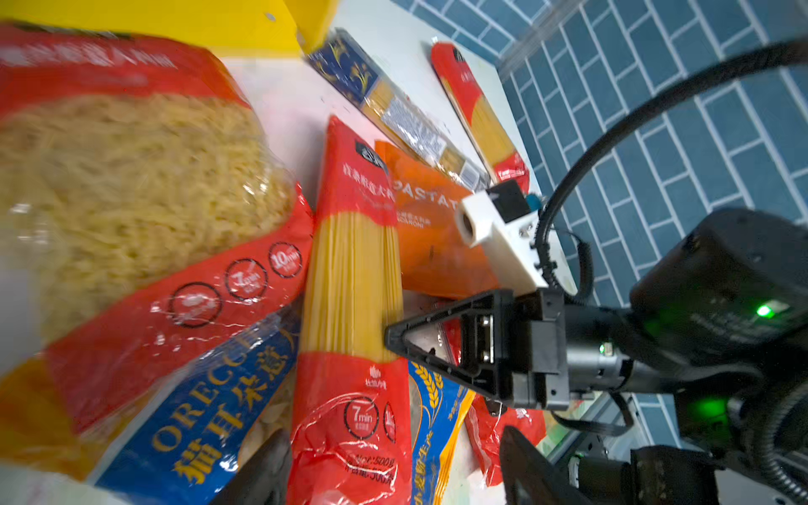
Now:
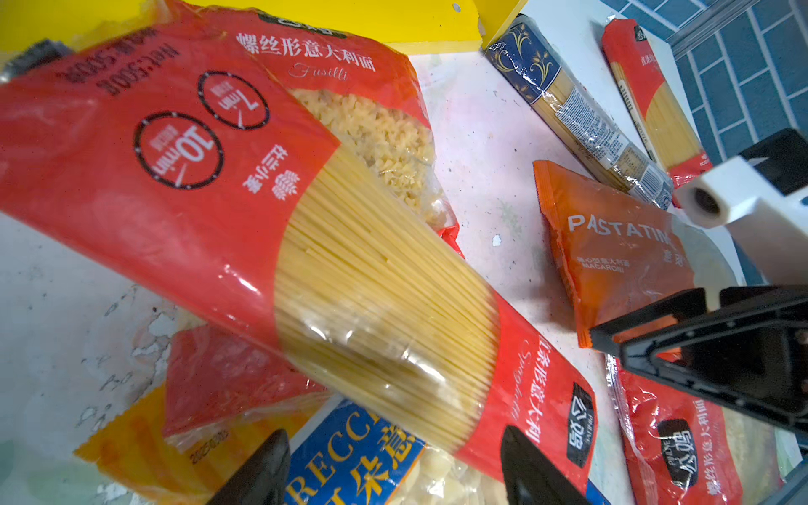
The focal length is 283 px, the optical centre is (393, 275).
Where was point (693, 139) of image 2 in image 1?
[508, 143]
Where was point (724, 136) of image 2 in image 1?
[541, 141]
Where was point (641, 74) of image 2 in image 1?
[463, 89]
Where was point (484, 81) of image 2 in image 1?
[310, 87]
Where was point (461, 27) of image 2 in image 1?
[276, 35]
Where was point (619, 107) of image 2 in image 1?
[449, 115]
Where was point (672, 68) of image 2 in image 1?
[497, 86]
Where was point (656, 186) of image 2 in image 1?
[474, 180]
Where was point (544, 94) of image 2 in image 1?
[367, 100]
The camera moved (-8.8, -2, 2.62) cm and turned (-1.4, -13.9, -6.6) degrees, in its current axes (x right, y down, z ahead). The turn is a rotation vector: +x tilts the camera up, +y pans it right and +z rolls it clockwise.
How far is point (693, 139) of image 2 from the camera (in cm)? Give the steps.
Same point in image 1: (508, 143)
Lens distortion: small, but non-square pixels can throw off triangulation
Depth by eye ≈ 40.9 cm
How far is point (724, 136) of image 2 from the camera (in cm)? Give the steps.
Same point in image 1: (541, 141)
Lens distortion: small
Corrected for the turn = (541, 141) rotated by (1.4, 13.9, 6.6) degrees = (666, 132)
Disparity in x = 666 - 724 = -58 px
Pixels from centre = 666 - 393 = 273 px
Depth = (focal length · move right - pixels from centre · move ahead) / disparity = (283 · (-8.8) - 273 · 2.62) / (-58) = (-2490.4 - 715.26) / (-58) = -3205.66 / (-58) = 55.3 cm
